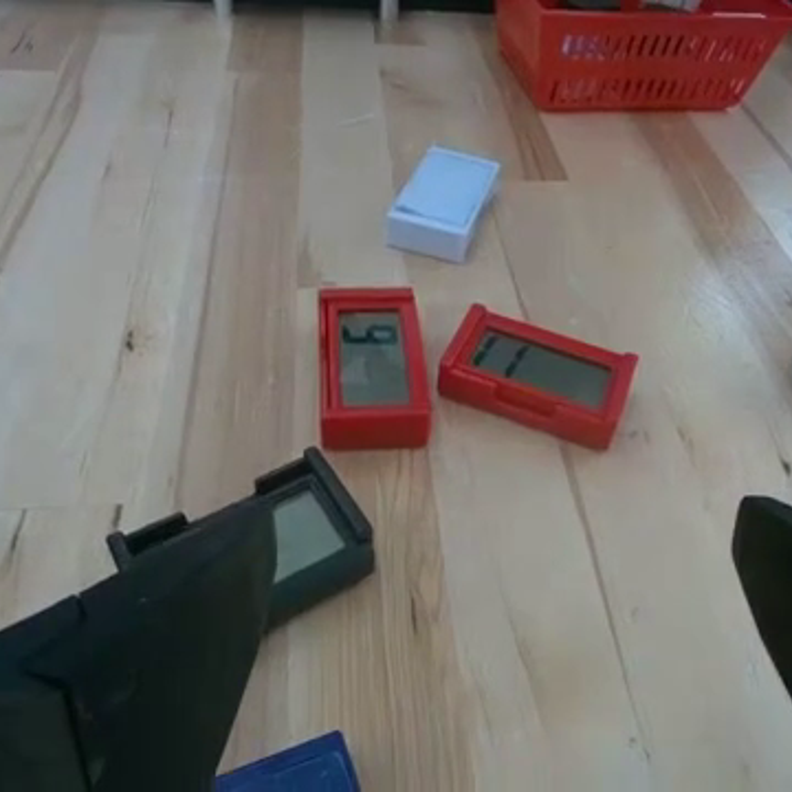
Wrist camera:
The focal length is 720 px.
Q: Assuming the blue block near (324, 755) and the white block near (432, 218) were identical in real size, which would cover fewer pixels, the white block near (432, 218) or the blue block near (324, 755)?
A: the white block
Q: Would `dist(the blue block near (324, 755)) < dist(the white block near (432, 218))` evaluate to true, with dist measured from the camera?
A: yes
